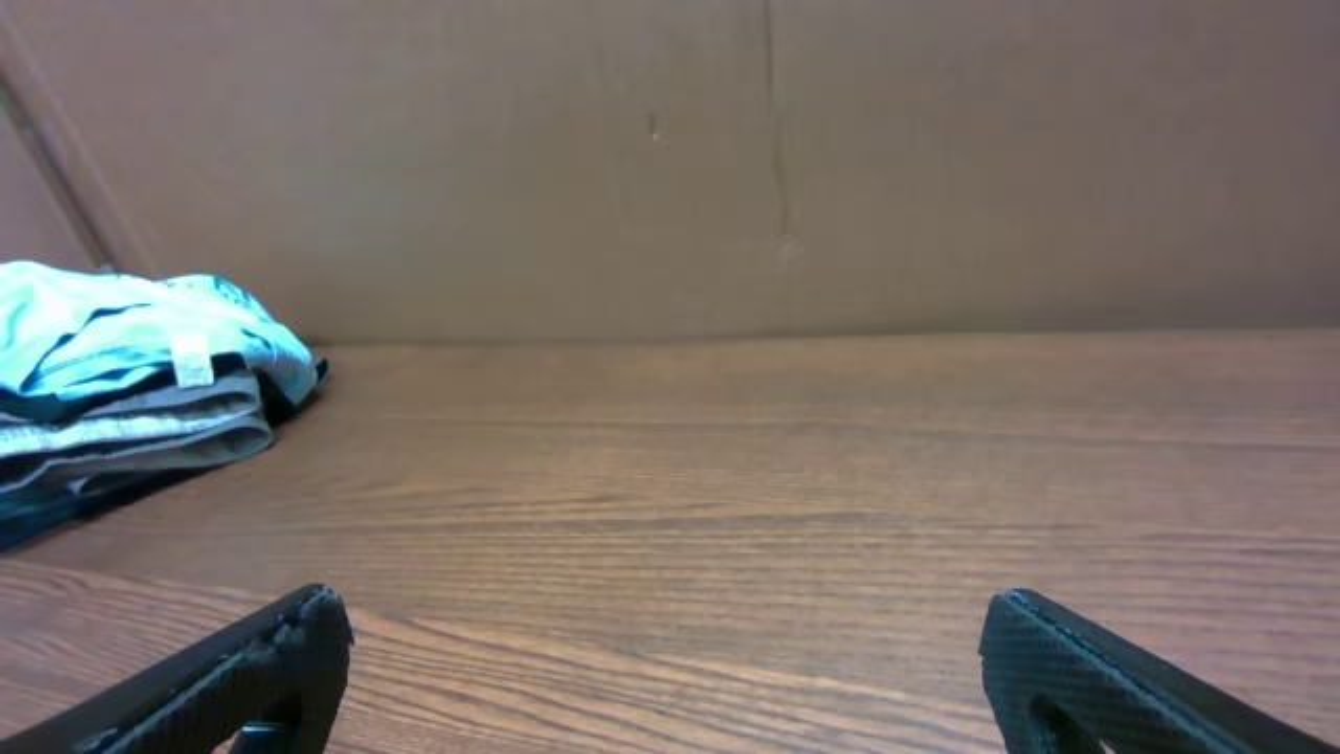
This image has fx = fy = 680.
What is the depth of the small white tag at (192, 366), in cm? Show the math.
Actual size: about 4.7 cm
Edge pixels: (188, 333), (195, 387)
Size in the image = sqrt((195 - 188)^2 + (387 - 333)^2) = 54 px
Depth = focal length * actual size / size in the image = 680 * 4.7 / 54 = 59.2 cm
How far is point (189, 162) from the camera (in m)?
0.75
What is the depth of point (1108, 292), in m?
0.54
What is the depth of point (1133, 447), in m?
0.41
